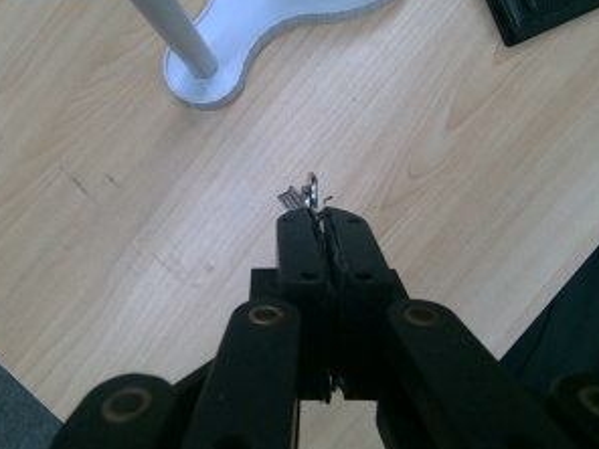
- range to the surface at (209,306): 320 millimetres.
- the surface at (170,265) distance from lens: 321 millimetres.
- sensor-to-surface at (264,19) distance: 306 millimetres.
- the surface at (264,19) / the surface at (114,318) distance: 245 millimetres.
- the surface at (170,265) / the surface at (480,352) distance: 284 millimetres.
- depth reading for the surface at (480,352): 64 millimetres.
